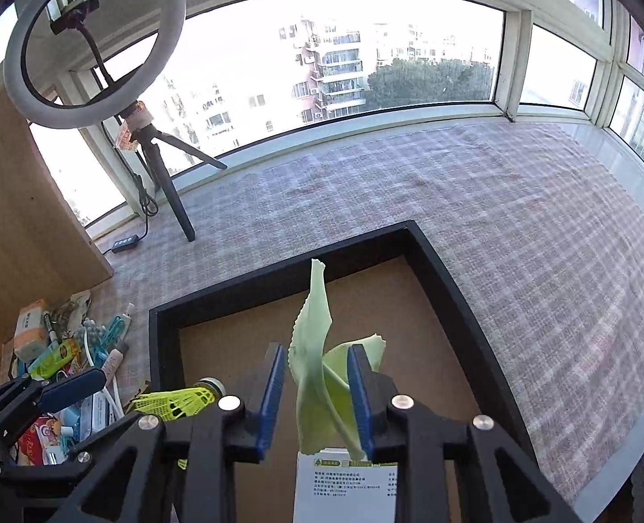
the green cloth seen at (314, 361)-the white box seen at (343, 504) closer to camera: The green cloth.
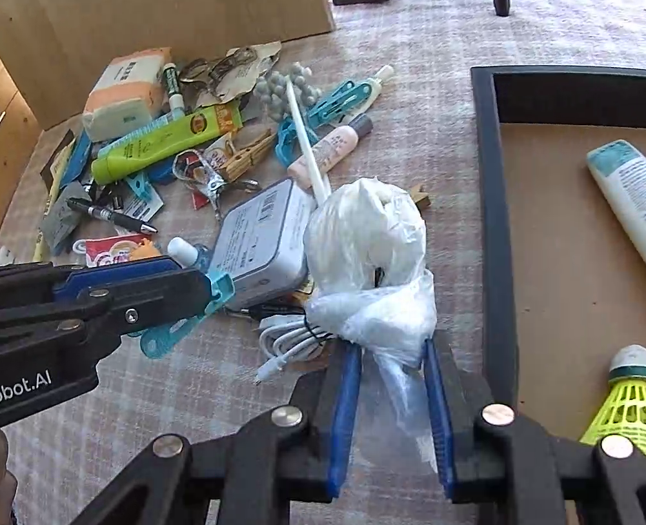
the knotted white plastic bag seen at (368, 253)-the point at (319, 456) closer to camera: The point at (319, 456).
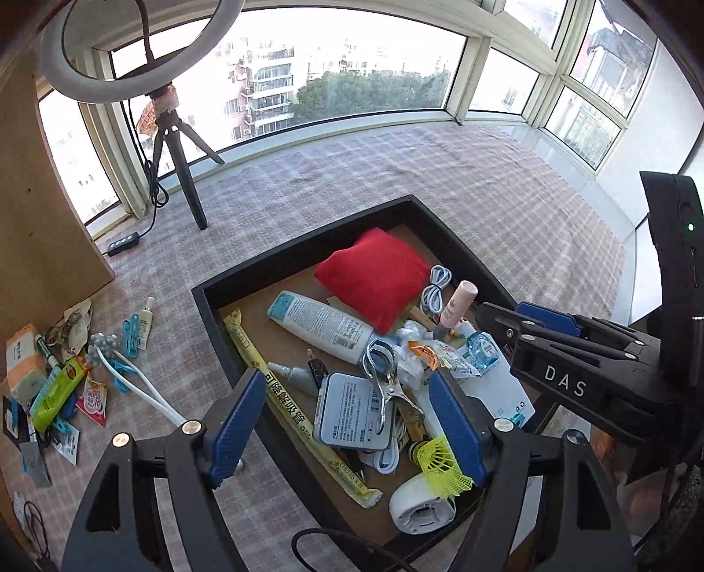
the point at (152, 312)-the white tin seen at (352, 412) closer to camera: The white tin seen at (352, 412).
